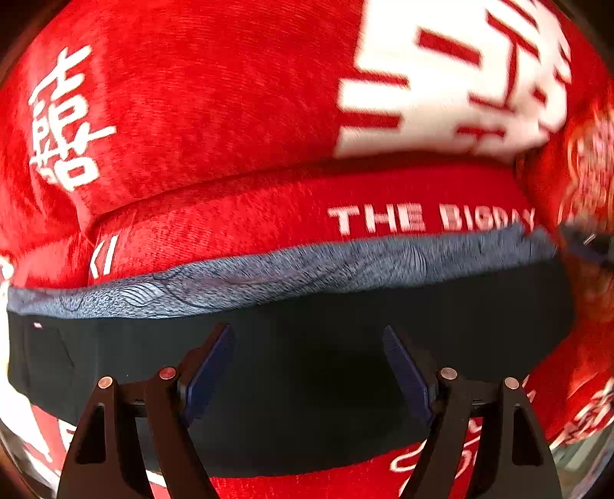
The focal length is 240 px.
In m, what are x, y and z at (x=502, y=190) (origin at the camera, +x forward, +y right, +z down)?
(0.218, 0.250, -0.092)

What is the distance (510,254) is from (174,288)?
1.049 ft

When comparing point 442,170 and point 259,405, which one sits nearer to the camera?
point 259,405

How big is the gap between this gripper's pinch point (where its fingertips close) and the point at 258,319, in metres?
0.056

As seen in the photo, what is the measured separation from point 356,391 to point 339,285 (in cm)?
8.3

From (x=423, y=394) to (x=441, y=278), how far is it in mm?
143

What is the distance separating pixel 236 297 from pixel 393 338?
0.393 ft

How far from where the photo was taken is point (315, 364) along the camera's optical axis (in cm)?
16.2

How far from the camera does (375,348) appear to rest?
16.4cm

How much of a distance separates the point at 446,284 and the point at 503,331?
85mm

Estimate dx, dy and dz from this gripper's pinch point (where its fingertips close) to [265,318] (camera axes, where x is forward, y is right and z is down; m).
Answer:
(0.041, -0.032, 0.008)

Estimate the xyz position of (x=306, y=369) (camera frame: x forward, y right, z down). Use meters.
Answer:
(0.161, -0.002, 0.079)

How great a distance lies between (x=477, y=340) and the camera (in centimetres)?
16.2

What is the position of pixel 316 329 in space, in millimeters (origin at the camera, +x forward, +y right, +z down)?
(170, 6, 50)

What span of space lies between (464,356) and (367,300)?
10.3cm

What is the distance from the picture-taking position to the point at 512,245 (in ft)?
0.578

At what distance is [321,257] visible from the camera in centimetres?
17.9

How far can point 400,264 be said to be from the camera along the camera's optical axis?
181 millimetres

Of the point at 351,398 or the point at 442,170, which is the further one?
the point at 442,170

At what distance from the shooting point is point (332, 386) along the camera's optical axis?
156 millimetres

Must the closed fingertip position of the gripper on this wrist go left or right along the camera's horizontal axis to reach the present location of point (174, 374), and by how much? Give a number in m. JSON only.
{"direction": "left", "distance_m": 0.050}

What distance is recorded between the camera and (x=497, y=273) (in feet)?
0.594

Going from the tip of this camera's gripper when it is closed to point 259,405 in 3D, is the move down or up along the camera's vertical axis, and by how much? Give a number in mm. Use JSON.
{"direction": "down", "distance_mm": 74}

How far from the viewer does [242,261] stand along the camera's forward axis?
0.180 meters
